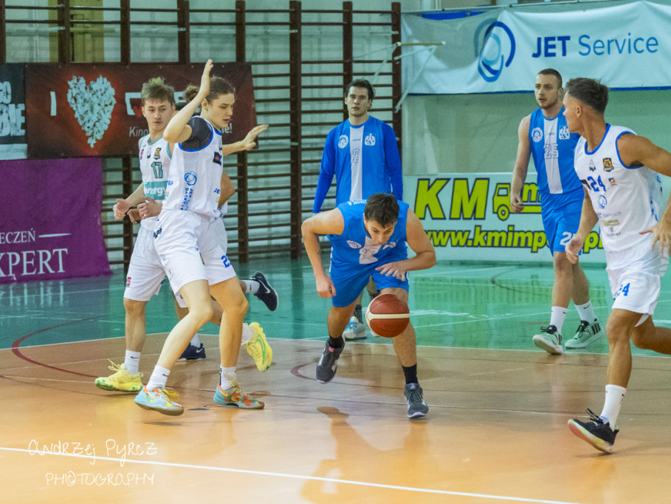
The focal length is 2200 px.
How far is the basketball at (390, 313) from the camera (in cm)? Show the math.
Edge pixels: (365, 315), (409, 315)
Real span ≈ 23.2 cm
Apparent span = 409 - 365 = 44 px
Distance from the camera = focal length · real span / apparent span = 2200 · 23.2 / 44 = 1160.0 cm
